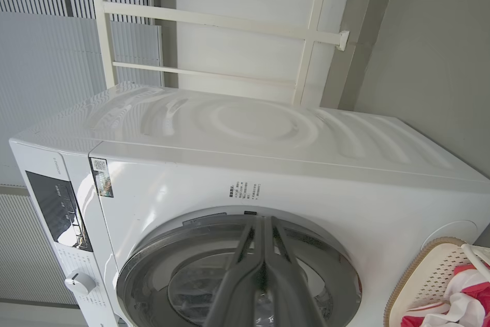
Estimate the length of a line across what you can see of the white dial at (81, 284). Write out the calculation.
Real size ≈ 5.7 cm
Endpoints: (70, 273), (89, 292)
Apparent size = √((89 - 70)² + (292 - 273)²) = 27 px
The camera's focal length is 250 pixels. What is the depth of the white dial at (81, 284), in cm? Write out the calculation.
Depth = focal length × real size / apparent size = 250 × 5.7 / 27 = 52.8 cm
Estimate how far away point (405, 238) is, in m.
0.473
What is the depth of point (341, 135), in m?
0.570
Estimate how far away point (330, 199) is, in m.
0.422
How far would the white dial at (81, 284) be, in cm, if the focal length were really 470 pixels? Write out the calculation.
Depth = focal length × real size / apparent size = 470 × 5.7 / 27 = 99.2 cm
